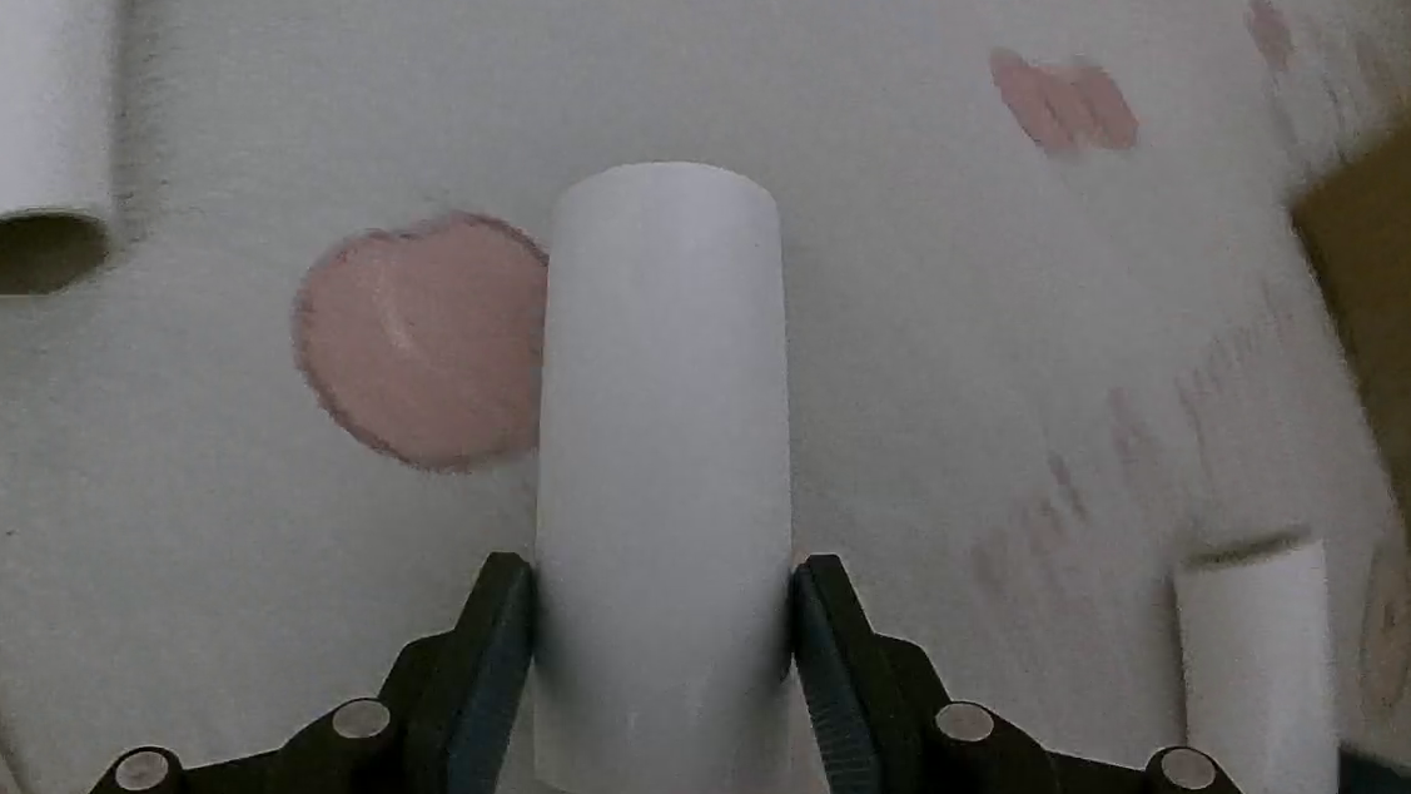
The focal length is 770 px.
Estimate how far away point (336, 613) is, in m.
0.142
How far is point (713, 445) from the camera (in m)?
0.113
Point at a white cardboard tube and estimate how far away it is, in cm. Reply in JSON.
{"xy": [1250, 605], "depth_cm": 15.2}
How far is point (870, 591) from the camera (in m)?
0.163
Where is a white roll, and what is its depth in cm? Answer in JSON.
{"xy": [665, 520], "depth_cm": 10.9}
